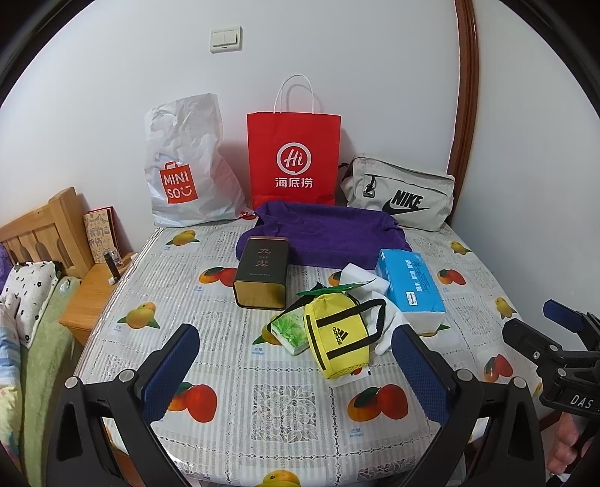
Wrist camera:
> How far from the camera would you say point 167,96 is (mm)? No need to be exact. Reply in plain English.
Estimated at 478 mm.
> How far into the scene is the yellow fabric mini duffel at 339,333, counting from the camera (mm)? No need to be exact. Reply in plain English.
The depth is 291 mm.
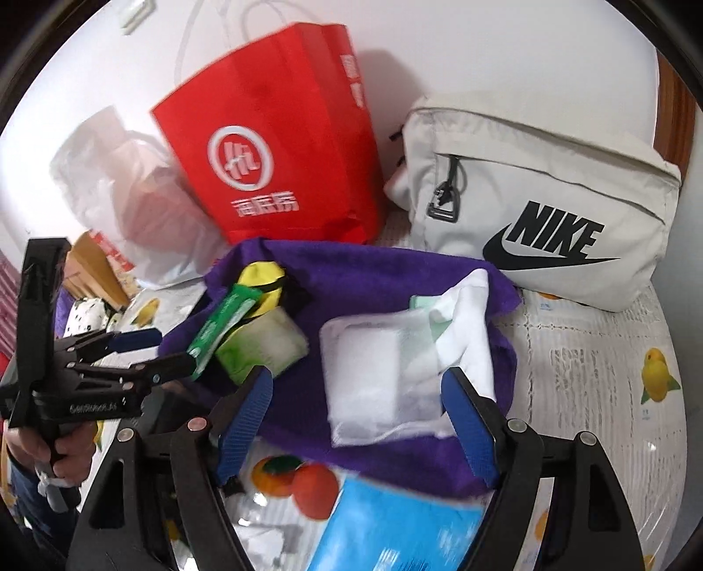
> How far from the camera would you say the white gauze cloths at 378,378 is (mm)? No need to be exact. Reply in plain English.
Estimated at 197 mm.
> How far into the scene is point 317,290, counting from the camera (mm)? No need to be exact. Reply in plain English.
The depth is 309 mm.
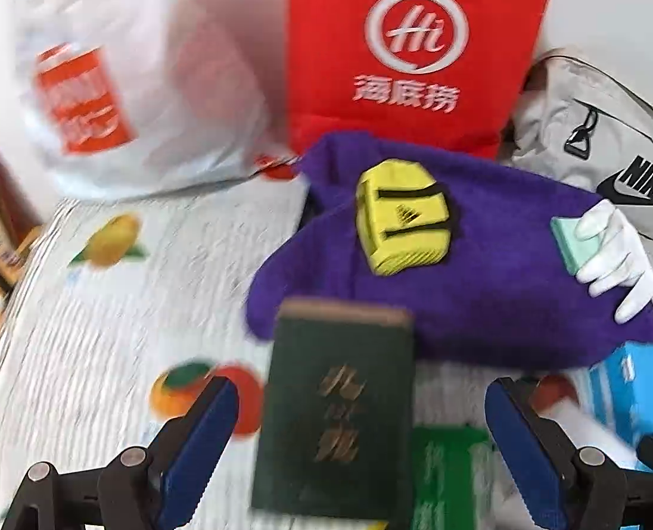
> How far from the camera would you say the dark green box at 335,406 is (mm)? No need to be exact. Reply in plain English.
Estimated at 171 mm.
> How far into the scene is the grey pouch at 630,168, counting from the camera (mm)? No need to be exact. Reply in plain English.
The depth is 306 mm.
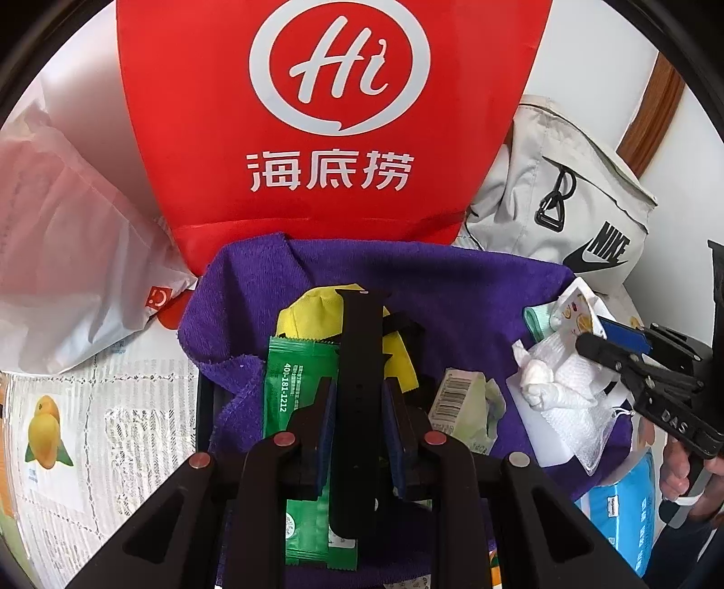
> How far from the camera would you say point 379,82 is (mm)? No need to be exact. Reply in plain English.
Estimated at 100 mm.
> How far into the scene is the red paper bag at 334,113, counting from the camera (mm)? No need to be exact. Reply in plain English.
The depth is 113 mm.
